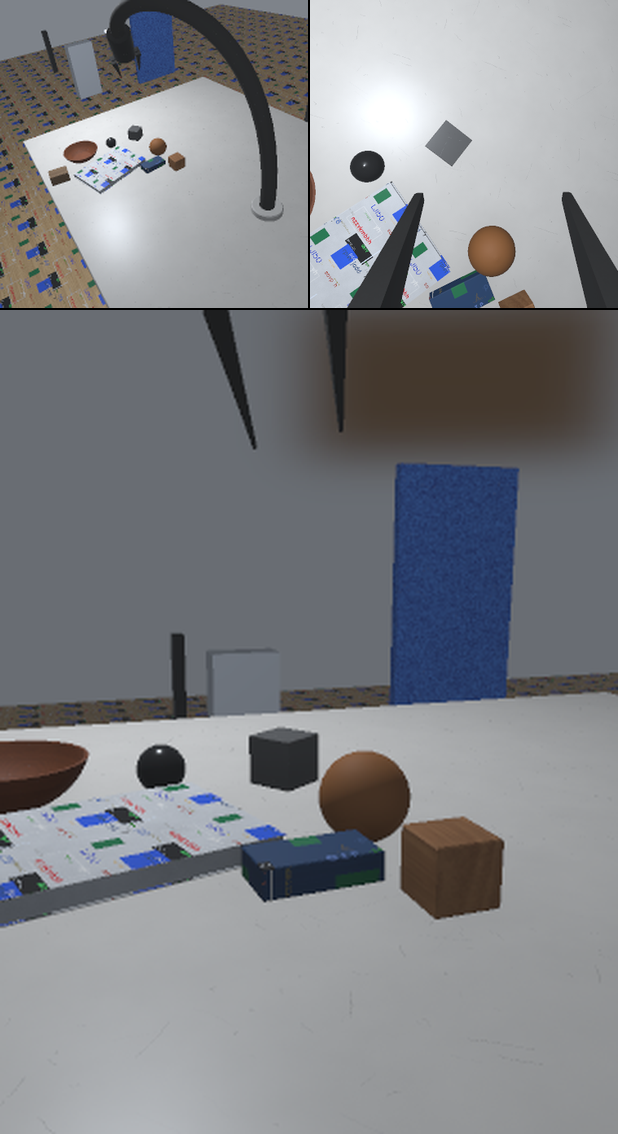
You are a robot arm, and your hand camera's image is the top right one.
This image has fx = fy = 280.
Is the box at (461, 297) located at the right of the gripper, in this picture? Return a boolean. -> false
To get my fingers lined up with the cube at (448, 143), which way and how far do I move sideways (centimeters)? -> left by 6.0 centimetres
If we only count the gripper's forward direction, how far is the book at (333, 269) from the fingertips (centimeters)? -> 12.0 centimetres
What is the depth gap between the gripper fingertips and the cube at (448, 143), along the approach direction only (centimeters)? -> 21.8 centimetres
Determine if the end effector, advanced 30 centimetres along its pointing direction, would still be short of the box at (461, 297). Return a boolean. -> false
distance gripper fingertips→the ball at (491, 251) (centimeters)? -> 25.5 centimetres
